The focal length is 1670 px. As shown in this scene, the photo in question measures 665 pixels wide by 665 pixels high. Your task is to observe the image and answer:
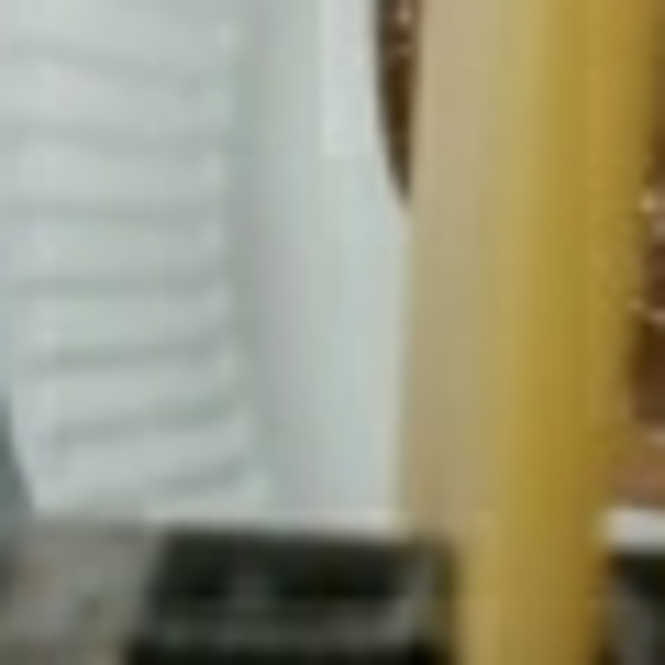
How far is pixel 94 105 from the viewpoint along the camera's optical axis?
0.19 metres

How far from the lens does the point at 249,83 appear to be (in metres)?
0.19

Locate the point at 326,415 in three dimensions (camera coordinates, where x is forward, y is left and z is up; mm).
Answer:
(195, 1, -10)

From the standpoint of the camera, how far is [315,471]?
196 millimetres

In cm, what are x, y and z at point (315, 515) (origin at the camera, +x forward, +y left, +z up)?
(19.7, 0.2, -2.2)

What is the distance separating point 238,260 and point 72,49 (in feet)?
0.10

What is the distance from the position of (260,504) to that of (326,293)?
2.6 cm

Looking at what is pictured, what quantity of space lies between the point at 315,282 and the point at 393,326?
0.034 feet

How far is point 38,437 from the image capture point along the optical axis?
0.20 metres

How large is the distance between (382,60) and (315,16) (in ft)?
0.07

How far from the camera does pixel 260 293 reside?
0.20m

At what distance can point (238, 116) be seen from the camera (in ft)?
0.63

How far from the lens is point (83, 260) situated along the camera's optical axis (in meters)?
0.20

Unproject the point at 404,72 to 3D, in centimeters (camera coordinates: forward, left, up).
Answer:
(16.6, -0.7, 2.5)

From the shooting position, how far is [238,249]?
0.20 m

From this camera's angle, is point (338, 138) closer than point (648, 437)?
No

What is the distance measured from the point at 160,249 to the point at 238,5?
2.9 cm

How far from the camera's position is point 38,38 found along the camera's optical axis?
0.19 m
